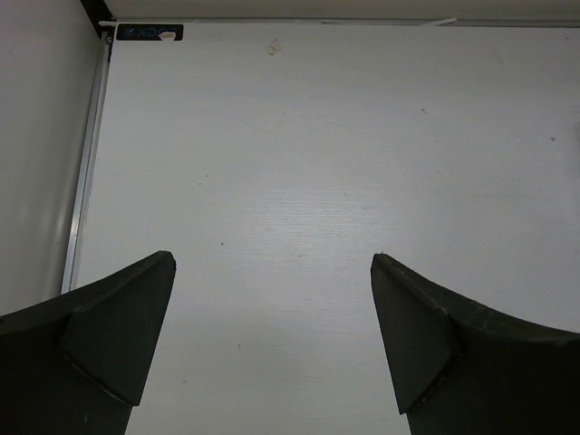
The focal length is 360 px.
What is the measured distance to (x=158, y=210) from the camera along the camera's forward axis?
507mm

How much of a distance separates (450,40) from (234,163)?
1.405ft

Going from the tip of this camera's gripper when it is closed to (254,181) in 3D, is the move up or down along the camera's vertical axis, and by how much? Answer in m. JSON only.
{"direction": "up", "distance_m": 0.074}

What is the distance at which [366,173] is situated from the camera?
20.79 inches

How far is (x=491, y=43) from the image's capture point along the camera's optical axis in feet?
1.972

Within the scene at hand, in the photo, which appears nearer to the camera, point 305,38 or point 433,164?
point 433,164

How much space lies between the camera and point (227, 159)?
529 millimetres

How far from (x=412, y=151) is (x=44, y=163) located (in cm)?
53.2

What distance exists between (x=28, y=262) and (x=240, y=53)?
43.9cm

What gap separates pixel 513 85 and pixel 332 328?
49.3 cm

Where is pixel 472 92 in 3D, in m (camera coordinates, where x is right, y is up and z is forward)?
(0.307, 0.208, 0.572)

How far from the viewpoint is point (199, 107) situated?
0.553m

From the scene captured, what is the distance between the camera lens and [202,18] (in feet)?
1.982

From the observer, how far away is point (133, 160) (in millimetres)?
527

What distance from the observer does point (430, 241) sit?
1.644ft

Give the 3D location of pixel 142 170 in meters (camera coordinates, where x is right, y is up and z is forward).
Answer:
(-0.207, 0.074, 0.523)

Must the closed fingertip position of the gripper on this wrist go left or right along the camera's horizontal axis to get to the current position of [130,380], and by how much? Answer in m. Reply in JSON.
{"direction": "left", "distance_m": 0.043}

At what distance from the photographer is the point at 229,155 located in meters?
0.532

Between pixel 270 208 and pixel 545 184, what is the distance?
0.415 meters

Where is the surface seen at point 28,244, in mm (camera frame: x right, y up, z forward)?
(-332, -30, 459)

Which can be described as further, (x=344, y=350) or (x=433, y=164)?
(x=433, y=164)

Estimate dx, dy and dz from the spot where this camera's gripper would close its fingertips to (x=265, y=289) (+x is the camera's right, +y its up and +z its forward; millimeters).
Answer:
(-19, -75, 329)

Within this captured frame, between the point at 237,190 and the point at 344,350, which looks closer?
the point at 344,350

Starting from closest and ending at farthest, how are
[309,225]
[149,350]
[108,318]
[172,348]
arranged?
[108,318] < [149,350] < [172,348] < [309,225]

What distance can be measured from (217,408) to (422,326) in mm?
418

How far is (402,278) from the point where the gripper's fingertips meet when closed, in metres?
0.058

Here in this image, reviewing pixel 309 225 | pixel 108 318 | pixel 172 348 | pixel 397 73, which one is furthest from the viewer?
pixel 397 73
